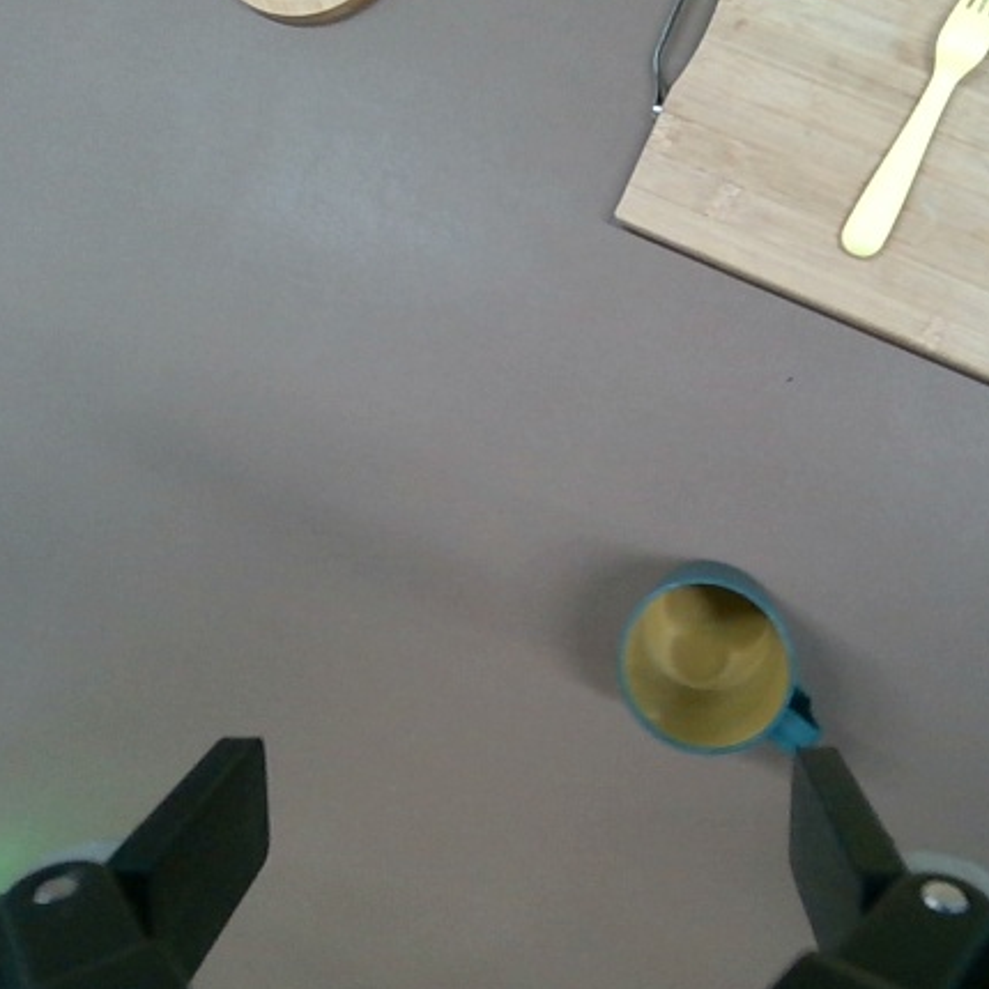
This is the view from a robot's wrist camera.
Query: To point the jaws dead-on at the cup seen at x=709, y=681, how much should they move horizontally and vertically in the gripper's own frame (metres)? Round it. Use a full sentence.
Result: To line the gripper up with the cup seen at x=709, y=681 in its own frame, it should move 0.08 m right and 0.09 m down.
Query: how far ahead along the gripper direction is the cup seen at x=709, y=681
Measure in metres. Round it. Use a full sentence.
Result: The along-axis distance from the fingertips to the cup seen at x=709, y=681 works out to 0.32 m.
